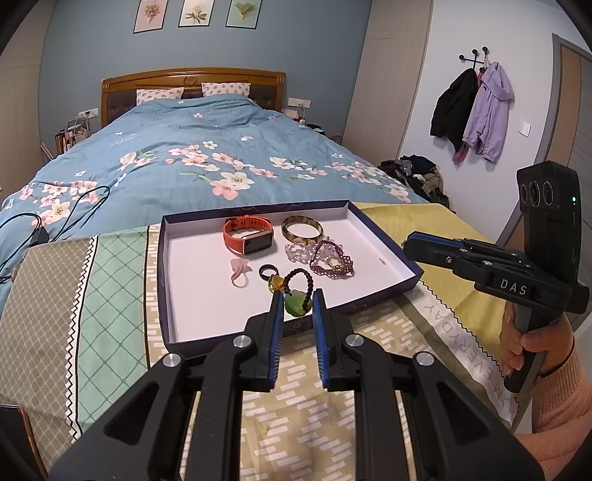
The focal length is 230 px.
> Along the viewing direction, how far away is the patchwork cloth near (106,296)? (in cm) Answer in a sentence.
Measured from the camera, the patchwork cloth near (106,296) is 18 centimeters away.
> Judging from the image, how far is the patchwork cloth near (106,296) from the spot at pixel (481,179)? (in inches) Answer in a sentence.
The spot at pixel (481,179) lies at a distance from the patchwork cloth near (106,296) of about 74 inches.
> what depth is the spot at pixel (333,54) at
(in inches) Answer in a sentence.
The spot at pixel (333,54) lies at roughly 74 inches from the camera.
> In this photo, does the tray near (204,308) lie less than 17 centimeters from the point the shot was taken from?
No.
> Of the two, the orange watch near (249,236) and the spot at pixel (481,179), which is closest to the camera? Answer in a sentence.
Of the orange watch near (249,236) and the spot at pixel (481,179), the camera is closer to the orange watch near (249,236).
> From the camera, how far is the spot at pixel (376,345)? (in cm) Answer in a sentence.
The distance between the lens and the spot at pixel (376,345) is 7 centimeters.
